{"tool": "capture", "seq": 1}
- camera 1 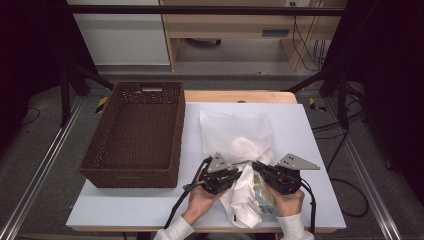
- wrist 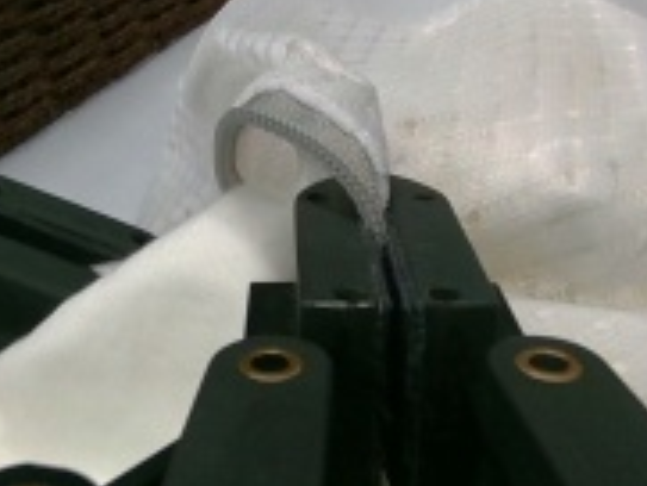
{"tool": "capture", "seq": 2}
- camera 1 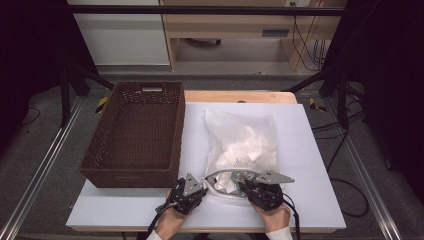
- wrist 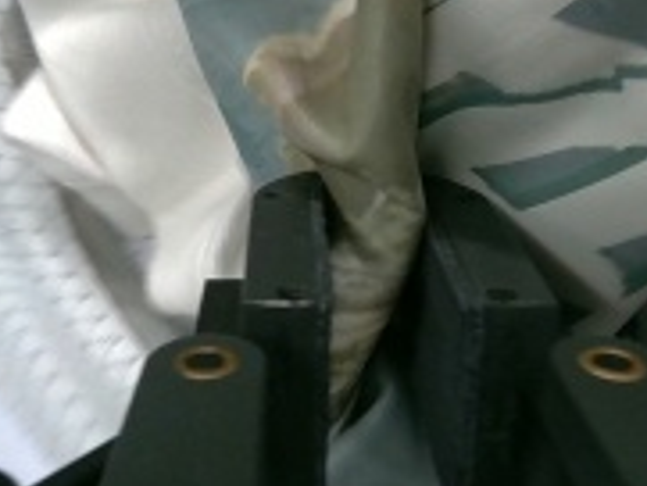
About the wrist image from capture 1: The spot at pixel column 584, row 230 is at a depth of 15.3 centimeters.
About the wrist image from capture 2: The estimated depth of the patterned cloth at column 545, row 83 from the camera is 8.1 centimeters.
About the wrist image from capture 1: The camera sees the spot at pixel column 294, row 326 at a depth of 8.3 centimeters.
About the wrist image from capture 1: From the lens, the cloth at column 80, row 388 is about 11.7 centimeters away.
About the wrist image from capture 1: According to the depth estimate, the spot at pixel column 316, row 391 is 6.7 centimeters from the camera.
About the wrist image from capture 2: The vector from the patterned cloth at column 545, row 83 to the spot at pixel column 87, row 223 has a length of 9.5 centimeters.
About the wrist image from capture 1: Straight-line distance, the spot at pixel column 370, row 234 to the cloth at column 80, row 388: 5.2 centimeters.
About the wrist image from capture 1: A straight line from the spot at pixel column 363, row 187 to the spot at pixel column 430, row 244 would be 1.5 centimeters long.
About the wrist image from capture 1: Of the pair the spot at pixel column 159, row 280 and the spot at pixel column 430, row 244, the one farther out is the spot at pixel column 159, row 280.
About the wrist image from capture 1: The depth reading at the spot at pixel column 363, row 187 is 10.3 centimeters.
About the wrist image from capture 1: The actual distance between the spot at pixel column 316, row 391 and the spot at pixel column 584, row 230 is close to 10.1 centimeters.
